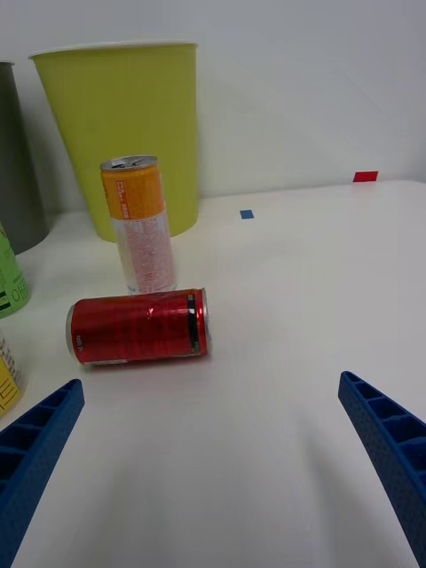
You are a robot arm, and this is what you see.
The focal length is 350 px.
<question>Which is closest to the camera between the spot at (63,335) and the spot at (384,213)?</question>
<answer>the spot at (63,335)</answer>
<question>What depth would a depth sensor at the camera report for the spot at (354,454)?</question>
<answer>203 millimetres</answer>
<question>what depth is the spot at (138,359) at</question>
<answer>284 millimetres</answer>
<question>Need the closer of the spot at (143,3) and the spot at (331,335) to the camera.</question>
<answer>the spot at (331,335)</answer>
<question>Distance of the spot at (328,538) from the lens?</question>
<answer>168 millimetres</answer>
